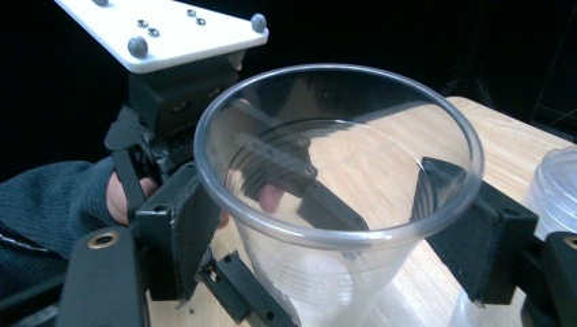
Q1. I want to know how far pixel <334, 101> is from the camera.
A1. 11.9 cm

Q2. how far is pixel <334, 101> from pixel <331, 185> in real life
A2. 4.0 cm

Q3. If I'm looking through this camera, how far away is pixel <310, 135>?
A3. 12.9 cm

Q4. Using depth, how far is pixel <433, 312> from pixel <490, 82>?
A4. 128.2 cm

Q5. I need to know: is pixel <447, 130> nearer the camera than pixel <331, 185> is? (yes/no)
A5. yes

